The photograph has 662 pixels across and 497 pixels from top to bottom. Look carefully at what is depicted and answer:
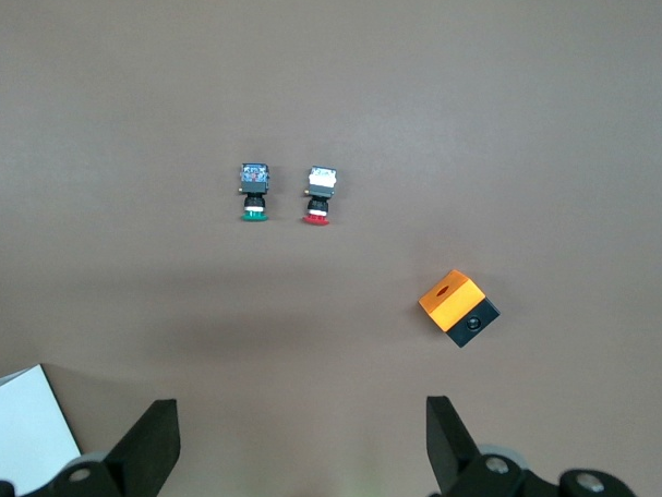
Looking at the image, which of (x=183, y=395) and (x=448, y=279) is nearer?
(x=448, y=279)

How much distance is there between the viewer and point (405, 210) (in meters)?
0.61

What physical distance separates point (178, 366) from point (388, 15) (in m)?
0.59

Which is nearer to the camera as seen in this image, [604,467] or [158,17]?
[158,17]

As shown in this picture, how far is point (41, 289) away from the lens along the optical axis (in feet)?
2.06

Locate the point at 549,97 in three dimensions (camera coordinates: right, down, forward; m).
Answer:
(0.302, -0.209, 0.581)

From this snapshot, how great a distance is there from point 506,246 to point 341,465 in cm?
42.3

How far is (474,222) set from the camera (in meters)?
0.61

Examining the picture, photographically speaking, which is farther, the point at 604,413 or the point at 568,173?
the point at 604,413

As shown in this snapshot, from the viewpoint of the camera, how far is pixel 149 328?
63.4 centimetres

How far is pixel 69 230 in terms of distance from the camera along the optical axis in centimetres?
61.6

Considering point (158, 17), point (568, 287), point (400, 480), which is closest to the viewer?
point (158, 17)

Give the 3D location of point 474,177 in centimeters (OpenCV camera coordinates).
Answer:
(20.4, -10.1, 59.8)

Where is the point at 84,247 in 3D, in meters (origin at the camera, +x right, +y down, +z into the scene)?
(-0.364, -0.001, 0.619)

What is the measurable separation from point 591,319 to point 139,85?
0.74m

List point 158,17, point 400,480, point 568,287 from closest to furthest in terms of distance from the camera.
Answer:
1. point 158,17
2. point 568,287
3. point 400,480

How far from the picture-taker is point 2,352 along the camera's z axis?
64.0cm

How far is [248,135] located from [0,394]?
48.0 cm

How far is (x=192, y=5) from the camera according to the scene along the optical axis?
0.57 metres

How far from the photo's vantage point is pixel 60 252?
0.62 m

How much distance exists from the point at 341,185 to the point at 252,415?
0.38 metres

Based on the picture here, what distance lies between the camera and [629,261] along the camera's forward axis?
24.01 inches

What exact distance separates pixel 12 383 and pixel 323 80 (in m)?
0.60
